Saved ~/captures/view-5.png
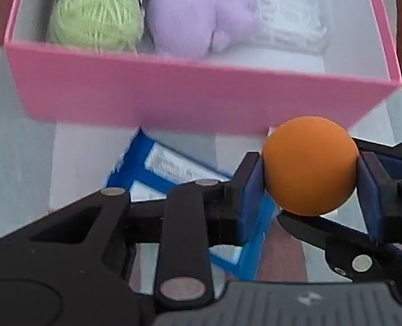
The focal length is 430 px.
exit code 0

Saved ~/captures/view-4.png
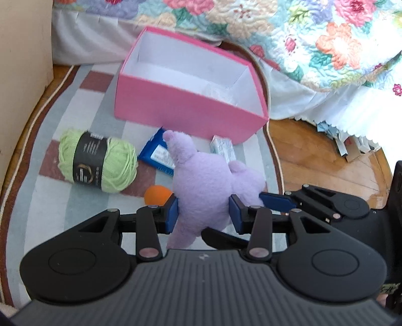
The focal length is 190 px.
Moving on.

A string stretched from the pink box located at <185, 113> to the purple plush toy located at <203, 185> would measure 0.210 meters.
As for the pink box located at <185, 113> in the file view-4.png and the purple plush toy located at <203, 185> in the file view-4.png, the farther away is the pink box.
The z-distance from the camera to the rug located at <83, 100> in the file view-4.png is 0.312 meters.
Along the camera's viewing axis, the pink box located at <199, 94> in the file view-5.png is 0.296 meters out.
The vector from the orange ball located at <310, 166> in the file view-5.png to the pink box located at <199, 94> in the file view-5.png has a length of 0.163 meters.
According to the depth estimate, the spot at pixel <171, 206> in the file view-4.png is 0.115 meters from the camera.
